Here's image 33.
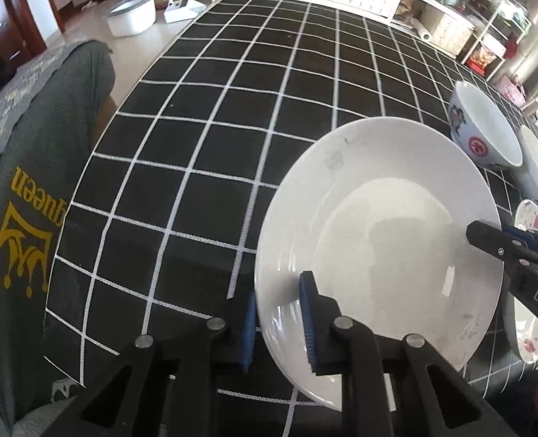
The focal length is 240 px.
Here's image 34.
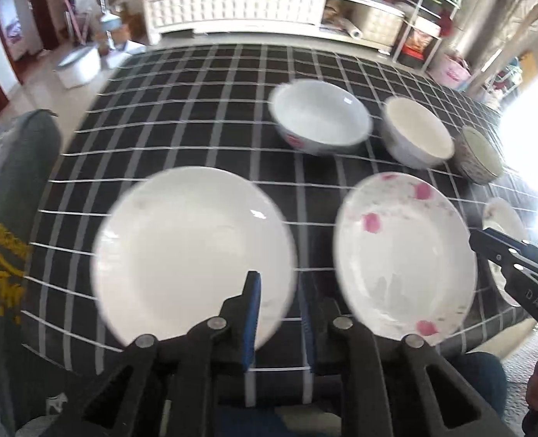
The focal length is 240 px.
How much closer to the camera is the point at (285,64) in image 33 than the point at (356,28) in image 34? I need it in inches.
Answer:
38.2
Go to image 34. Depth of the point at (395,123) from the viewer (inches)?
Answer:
9.4
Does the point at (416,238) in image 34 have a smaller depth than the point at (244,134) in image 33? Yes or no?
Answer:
No.
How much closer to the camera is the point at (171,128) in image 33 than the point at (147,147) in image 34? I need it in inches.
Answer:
3.6
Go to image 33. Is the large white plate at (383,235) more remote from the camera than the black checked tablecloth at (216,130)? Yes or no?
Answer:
No.
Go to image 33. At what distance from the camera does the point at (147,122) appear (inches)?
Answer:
6.9
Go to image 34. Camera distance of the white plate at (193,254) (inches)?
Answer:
8.0
